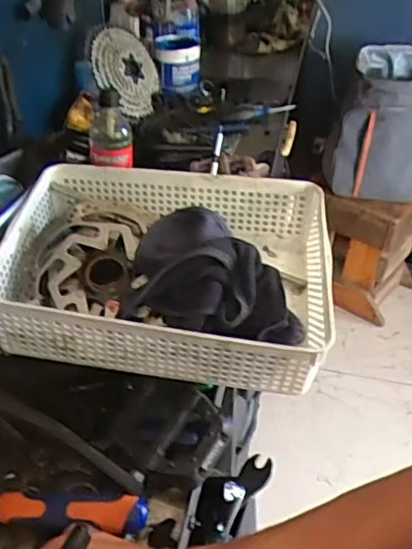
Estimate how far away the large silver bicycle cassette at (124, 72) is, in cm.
111.2
